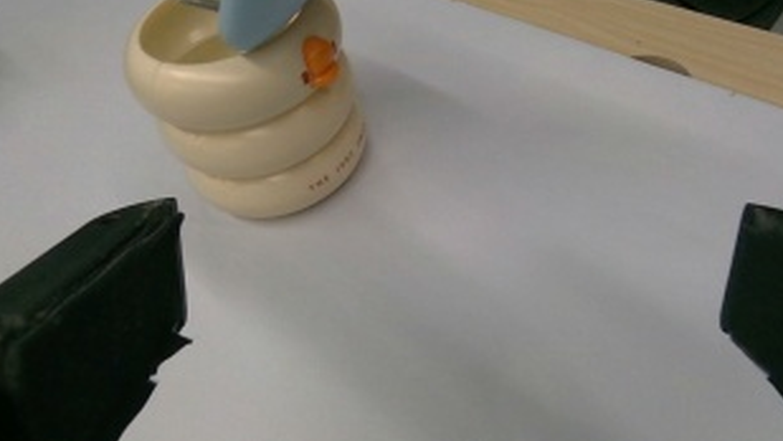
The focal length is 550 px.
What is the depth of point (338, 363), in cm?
23.8
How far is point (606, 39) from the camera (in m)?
0.391
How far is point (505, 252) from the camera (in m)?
0.262
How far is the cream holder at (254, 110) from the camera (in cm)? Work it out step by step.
Physical size: about 9.1 cm
Edges: (158, 122), (350, 76)
Size in the image = sqrt((350 - 158)^2 + (122 - 76)^2) = 197 px
Depth = focal length * physical size / size in the image = 550 * 9.1 / 197 = 25.4 cm
